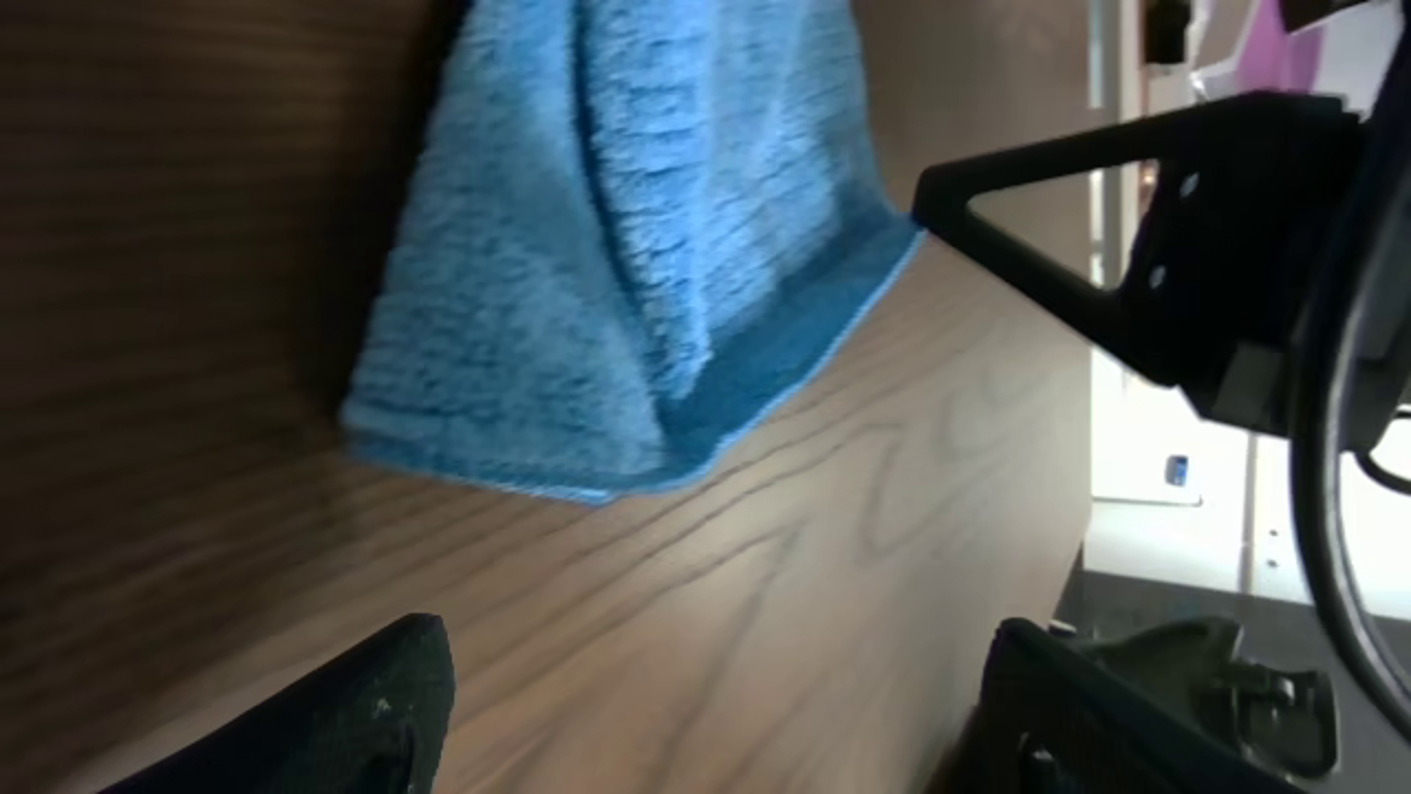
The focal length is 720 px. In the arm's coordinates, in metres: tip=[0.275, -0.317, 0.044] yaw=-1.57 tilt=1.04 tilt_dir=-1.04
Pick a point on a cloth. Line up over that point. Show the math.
Cloth: at (658, 241)
Going straight down, the gripper lands at: (445, 585)
Offset right in the picture ≈ 0.022 m
Offset up in the picture ≈ 0.061 m
Picture right, in the arm's axes = (cos(yaw), sin(yaw)) = (cos(-1.57), sin(-1.57)) = (0.001, -1.000)
Picture up, in the arm's axes = (-sin(yaw), cos(yaw)) = (1.000, 0.001)
Move = offset right × picture right + offset up × picture up = 0.022 × (0.001, -1.000) + 0.061 × (1.000, 0.001) = (0.061, -0.022) m
New position = tip + move = (0.275, -0.317) + (0.061, -0.022) = (0.336, -0.339) m
Distance to move = √(0.061² + (-0.022)²) = 0.065 m
Lined up to begin with (within 0.02 m)? 0.065 ≥ 0.02, so no
